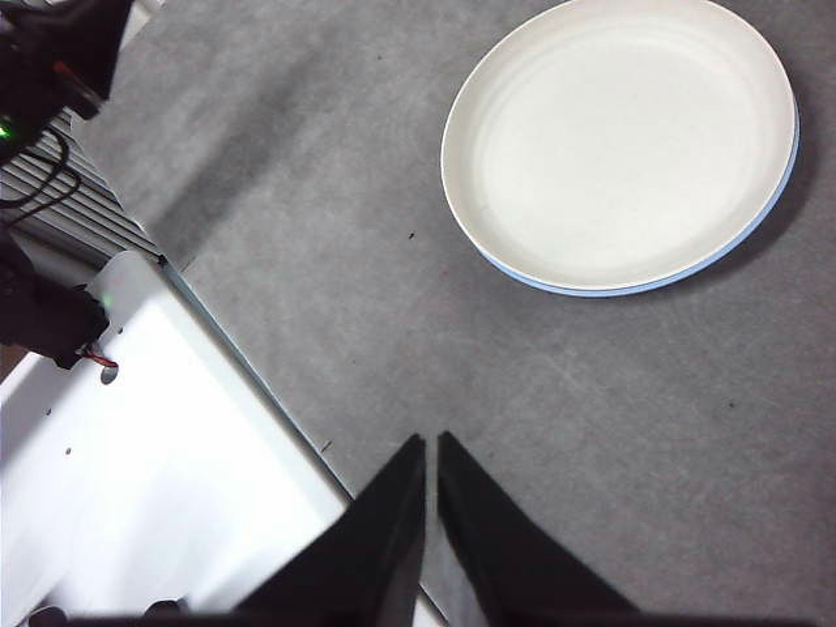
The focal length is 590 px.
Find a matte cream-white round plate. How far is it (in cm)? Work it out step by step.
Position in the image: (619, 140)
Opposite edges: (440, 148), (797, 148)
Span in pixels = 797 − 440 = 357 px
Real span ≈ 20.6 cm
Depth = focal length × real span ÷ span in pixels = 590 × 20.6 ÷ 357 = 34.0 cm
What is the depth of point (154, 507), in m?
0.424
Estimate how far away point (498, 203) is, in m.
0.392
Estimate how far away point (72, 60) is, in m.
0.385
